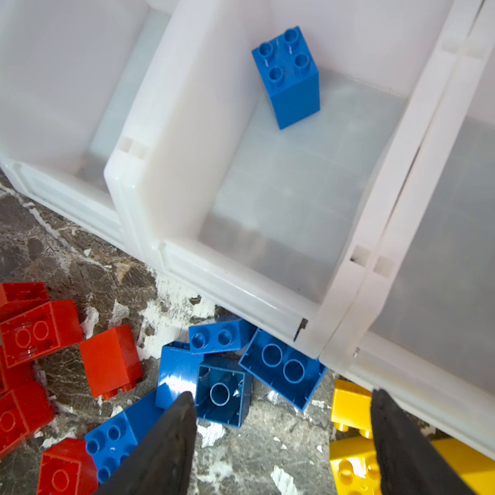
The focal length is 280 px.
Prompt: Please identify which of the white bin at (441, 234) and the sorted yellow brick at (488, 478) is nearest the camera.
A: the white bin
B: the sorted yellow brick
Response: B: the sorted yellow brick

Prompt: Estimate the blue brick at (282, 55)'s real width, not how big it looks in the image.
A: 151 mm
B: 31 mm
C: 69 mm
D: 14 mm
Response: B: 31 mm

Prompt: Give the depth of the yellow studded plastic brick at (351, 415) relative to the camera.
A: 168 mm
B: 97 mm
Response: A: 168 mm

